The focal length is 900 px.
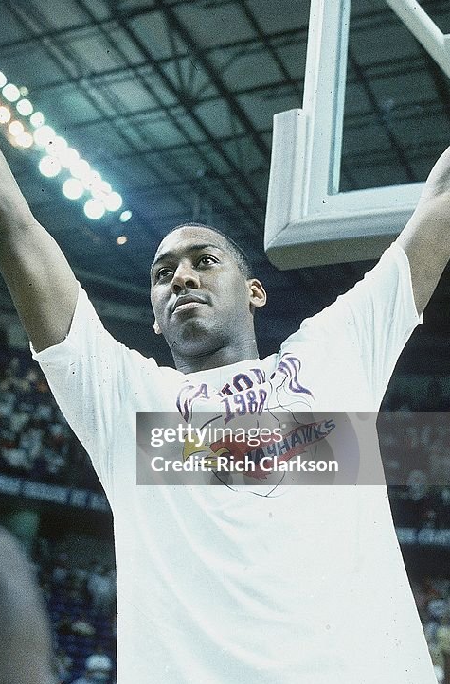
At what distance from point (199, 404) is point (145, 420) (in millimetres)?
114

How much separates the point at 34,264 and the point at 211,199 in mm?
10591

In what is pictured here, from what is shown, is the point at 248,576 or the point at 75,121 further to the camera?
the point at 75,121

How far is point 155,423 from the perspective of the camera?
178 centimetres

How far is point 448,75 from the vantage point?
2875mm

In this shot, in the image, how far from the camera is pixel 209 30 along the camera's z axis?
971 cm

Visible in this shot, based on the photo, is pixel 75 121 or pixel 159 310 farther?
pixel 75 121

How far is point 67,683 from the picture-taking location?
31.4ft

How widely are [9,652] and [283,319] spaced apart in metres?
14.4

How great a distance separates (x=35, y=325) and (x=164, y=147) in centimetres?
1017

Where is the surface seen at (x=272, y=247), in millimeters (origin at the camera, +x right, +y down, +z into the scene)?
(123, -245, 2326)

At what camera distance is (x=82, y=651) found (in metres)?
11.1

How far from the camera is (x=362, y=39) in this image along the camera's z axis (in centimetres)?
378

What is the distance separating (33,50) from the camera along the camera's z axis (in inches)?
408

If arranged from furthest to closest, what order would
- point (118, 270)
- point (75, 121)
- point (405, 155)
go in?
point (118, 270) > point (75, 121) > point (405, 155)

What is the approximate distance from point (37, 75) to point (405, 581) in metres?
10.2

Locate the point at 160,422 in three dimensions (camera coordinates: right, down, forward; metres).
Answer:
(-0.13, 0.16, 1.78)

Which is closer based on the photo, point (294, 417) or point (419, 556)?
point (294, 417)

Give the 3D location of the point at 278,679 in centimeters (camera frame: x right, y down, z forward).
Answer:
(8, 52, 144)

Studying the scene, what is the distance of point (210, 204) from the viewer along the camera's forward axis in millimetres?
12211

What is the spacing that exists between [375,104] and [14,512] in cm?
981

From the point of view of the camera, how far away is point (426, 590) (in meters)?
11.5

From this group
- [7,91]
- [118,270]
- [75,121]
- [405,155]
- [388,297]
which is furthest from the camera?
[118,270]
